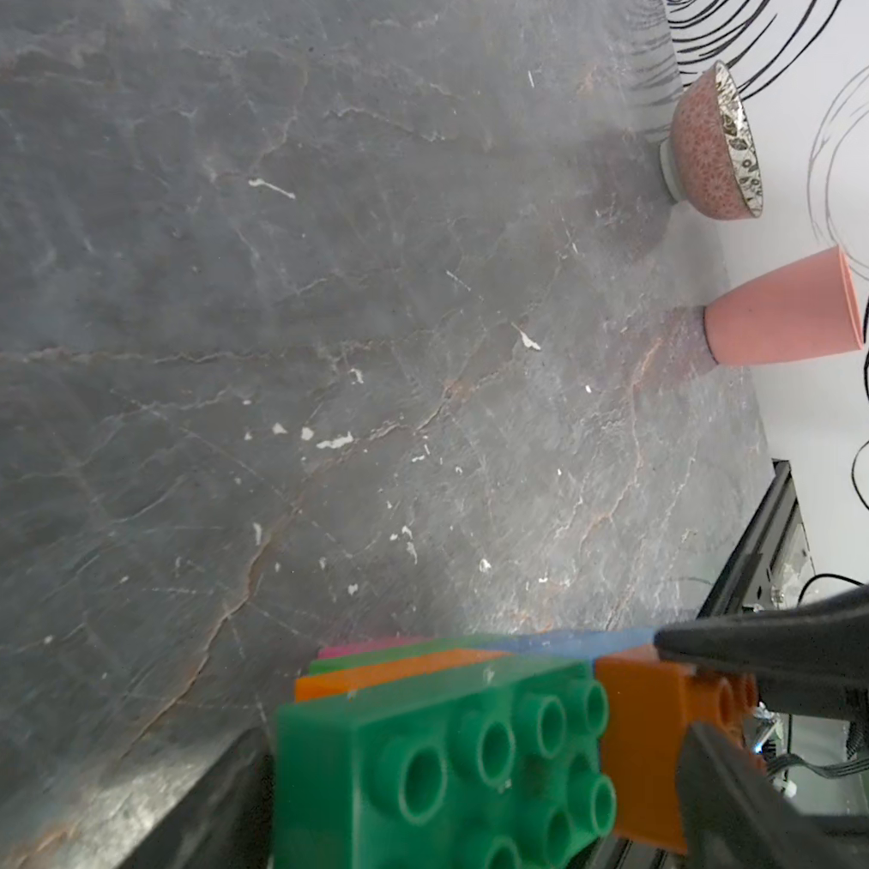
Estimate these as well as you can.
please estimate depth for the green oblong studded brick located at (441, 787)
In millimetres, please.
81

To get my fingers lined up with the green oblong studded brick located at (441, 787), which way and how far do I move sideways, in millimetres? Count right as positive.
-5

